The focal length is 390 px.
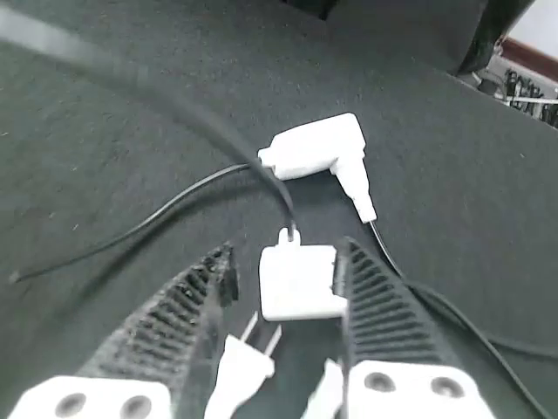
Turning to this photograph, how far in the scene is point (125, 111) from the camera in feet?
0.780

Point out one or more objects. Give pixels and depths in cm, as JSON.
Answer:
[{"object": "white square outlet block", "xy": [298, 283], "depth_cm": 18.5}]

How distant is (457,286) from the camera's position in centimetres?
21.4

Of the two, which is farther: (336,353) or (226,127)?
(226,127)

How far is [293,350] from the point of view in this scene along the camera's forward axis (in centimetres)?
18.8

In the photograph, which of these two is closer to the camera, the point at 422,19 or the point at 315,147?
the point at 315,147

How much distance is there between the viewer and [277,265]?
7.36 inches

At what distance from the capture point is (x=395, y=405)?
0.072 m

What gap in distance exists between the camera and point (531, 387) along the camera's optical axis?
0.640 feet

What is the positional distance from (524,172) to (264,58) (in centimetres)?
18.7

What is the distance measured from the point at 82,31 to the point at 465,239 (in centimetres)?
27.4

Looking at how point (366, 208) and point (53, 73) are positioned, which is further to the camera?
point (53, 73)

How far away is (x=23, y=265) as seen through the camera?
0.189m

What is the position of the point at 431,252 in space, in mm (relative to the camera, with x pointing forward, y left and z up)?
(221, -88, -27)

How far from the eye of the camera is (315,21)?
0.980 ft

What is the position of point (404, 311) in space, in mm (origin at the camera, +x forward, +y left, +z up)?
(95, -31, -26)

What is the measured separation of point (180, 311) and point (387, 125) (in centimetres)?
20.5

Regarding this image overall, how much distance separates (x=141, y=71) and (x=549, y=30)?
1188 mm
